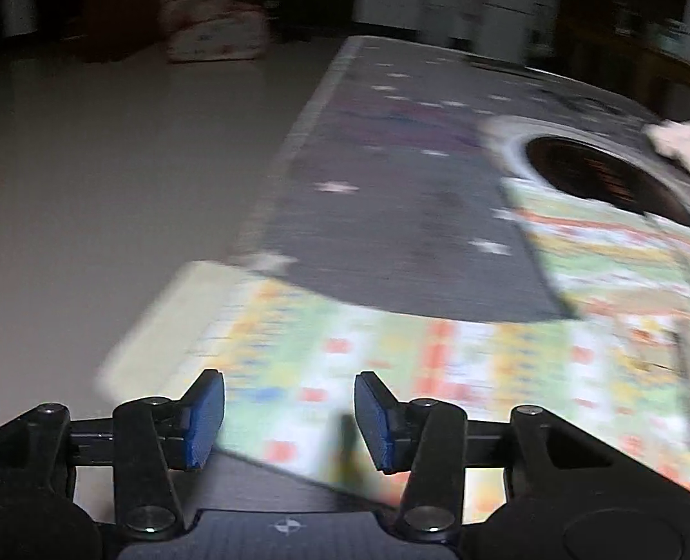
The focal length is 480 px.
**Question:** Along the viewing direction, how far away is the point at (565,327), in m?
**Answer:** The camera is 0.248 m from the point at (565,327).

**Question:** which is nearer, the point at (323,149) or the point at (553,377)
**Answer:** Should be the point at (553,377).

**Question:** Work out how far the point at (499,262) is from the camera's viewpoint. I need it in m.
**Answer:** Its depth is about 0.312 m.

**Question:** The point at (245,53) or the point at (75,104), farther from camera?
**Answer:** The point at (245,53) is further.

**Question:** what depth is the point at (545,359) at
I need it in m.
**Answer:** Estimated at 0.234 m.

